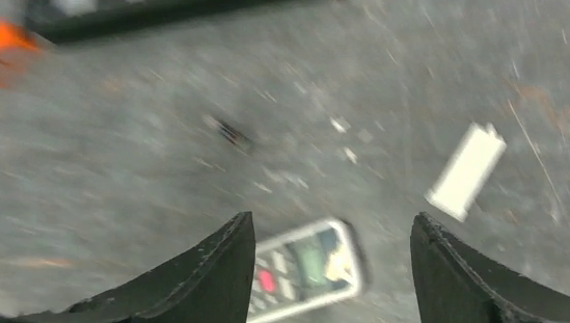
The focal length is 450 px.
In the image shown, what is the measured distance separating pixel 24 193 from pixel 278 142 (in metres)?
0.274

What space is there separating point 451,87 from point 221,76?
0.192m

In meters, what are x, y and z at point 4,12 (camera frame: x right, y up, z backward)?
(-0.306, 0.164, -0.534)

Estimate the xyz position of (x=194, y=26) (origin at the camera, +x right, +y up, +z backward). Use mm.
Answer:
(-80, 121, -417)

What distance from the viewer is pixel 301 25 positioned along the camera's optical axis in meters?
0.371

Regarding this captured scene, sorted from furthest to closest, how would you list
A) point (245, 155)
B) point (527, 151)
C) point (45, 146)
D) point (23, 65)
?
point (23, 65) > point (45, 146) > point (245, 155) > point (527, 151)

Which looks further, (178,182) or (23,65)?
(23,65)

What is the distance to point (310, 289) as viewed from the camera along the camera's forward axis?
30.9 centimetres

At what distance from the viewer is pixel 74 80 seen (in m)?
0.468

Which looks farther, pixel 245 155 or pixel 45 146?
pixel 45 146

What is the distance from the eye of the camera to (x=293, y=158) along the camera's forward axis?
0.352 metres

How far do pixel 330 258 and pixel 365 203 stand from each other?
47mm

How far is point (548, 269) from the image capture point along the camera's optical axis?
262mm

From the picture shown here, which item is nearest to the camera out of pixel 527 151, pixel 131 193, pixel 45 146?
pixel 527 151

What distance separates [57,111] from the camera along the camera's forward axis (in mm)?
469

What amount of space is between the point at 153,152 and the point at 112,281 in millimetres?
117

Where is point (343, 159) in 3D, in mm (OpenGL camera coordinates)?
(44, 2, -334)

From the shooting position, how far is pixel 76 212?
434mm

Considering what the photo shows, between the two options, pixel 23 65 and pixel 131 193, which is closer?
pixel 131 193

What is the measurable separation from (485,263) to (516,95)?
0.772ft

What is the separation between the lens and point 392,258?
0.999ft

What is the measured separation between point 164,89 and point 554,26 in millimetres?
320

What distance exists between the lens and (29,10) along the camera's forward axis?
455 mm
